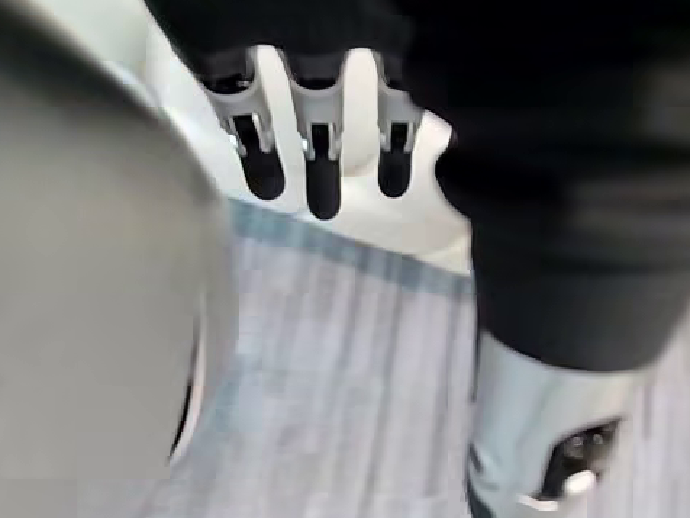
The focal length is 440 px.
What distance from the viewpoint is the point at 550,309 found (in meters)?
0.06

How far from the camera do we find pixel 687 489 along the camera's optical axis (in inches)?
39.91

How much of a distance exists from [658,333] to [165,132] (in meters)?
0.14

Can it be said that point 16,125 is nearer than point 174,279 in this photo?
Yes

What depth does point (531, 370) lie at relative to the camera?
0.07 m

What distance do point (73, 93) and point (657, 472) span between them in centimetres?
129.0

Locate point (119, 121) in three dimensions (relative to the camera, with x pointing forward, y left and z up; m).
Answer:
(0.122, 0.059, 0.036)

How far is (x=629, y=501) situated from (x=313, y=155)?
44.98 inches

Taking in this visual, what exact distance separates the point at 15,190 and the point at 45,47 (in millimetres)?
34

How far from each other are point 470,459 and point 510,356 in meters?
0.03

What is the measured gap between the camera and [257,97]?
0.439 feet

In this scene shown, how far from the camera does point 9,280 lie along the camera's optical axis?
9.5 cm

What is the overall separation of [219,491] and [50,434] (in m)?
0.51

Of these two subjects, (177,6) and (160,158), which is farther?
(160,158)

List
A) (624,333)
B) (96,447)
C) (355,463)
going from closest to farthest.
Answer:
(624,333)
(96,447)
(355,463)

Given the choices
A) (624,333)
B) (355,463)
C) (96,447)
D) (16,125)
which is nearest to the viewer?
(624,333)

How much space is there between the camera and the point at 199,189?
167 mm

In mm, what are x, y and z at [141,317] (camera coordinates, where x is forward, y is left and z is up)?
(136, 61, -18)

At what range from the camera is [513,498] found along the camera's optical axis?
7.9cm

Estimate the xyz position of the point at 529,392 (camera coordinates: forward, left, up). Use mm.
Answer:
(68, -30, -21)

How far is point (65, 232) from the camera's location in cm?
10.6

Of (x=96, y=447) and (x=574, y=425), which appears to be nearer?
(x=574, y=425)

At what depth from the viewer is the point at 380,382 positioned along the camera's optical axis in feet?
2.33
